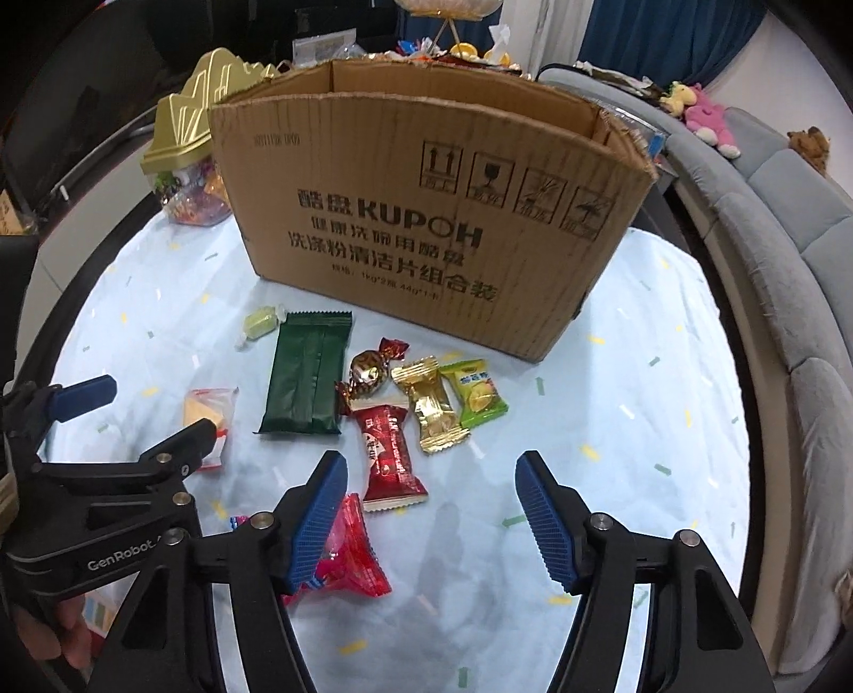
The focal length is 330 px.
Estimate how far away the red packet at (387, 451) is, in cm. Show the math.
Real span ~ 5.7 cm
Edges: (379, 405), (397, 507)
Apparent span = sqrt((397 - 379)**2 + (507 - 405)**2) = 104 px
Distance from the camera = focal length * real span / apparent span = 330 * 5.7 / 104 = 18.1 cm
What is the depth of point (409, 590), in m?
0.143
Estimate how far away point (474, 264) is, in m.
0.159
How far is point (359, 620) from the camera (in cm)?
13.2
